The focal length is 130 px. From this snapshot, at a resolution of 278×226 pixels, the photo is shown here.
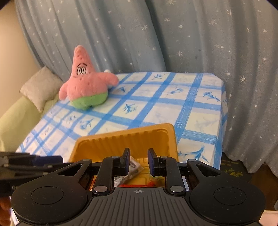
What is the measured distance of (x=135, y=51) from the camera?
1.860 ft

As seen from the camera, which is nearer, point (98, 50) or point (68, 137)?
point (68, 137)

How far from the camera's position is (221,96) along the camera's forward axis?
34.2 cm

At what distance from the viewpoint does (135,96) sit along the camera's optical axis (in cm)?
47.2

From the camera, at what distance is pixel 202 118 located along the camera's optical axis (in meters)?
0.302

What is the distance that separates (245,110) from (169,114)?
0.521 metres

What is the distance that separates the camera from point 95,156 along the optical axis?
287mm

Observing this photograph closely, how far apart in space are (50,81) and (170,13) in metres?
1.307

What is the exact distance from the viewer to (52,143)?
413 millimetres

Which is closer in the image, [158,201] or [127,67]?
[158,201]

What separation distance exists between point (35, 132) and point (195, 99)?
0.744 metres

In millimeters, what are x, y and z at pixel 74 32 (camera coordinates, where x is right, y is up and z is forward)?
(-435, 604, 661)

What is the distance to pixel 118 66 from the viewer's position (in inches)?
30.35

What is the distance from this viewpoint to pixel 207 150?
9.25 inches

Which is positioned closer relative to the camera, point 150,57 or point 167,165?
point 167,165

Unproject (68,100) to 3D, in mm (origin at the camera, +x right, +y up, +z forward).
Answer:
(-391, 110, 648)

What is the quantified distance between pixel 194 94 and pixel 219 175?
1.197 feet

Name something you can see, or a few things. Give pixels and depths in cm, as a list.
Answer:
- silver packet (134,167): 23.7 cm
- cushion (40,87): 104.8 cm
